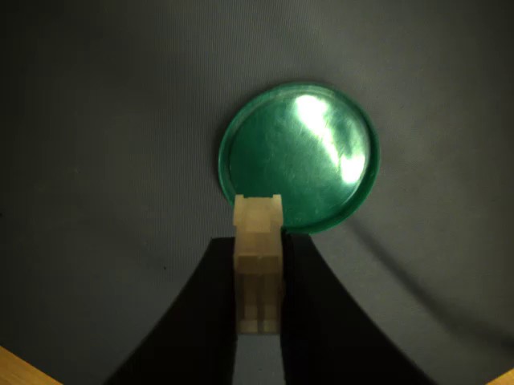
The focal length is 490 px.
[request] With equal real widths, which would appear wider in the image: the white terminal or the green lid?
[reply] the white terminal
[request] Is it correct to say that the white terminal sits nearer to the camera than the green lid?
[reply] yes
